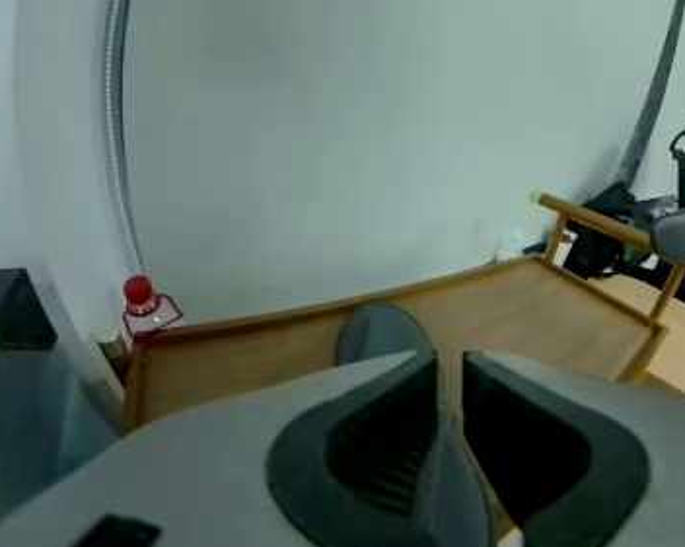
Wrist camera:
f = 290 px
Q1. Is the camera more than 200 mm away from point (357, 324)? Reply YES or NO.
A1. YES

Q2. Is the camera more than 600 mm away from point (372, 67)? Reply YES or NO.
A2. NO

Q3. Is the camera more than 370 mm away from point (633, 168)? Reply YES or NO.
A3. YES

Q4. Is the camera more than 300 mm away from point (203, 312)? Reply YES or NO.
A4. YES

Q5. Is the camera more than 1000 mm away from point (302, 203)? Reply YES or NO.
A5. NO

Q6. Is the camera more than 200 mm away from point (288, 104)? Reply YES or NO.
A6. YES

